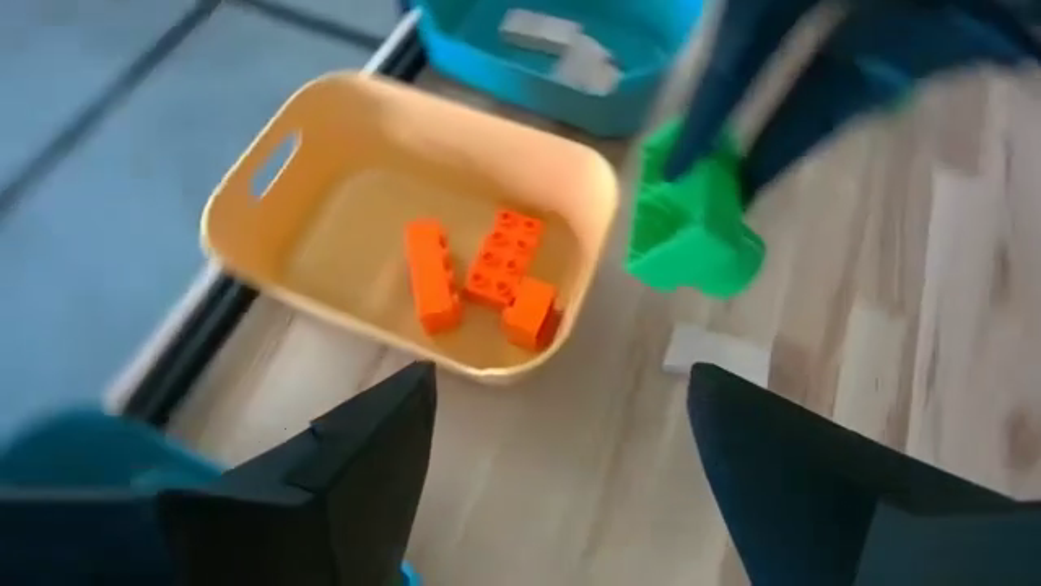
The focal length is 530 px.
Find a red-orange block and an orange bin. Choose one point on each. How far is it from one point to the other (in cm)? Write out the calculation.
Red-orange block: at (431, 275), depth ~ 31.7 cm
Orange bin: at (402, 157), depth ~ 36.7 cm
Difference in the image plane ~ 9.0 cm
Depth difference = 36.7 - 31.7 = 5.0 cm
Total distance = sqrt(difference in the image plane**2 + depth difference**2) = sqrt(9.0**2 + 5.0**2) = 10.3 cm
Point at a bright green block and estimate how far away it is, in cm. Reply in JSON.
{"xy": [695, 249], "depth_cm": 18.6}
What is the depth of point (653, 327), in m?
0.341
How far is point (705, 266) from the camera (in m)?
0.191
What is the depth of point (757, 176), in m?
0.194
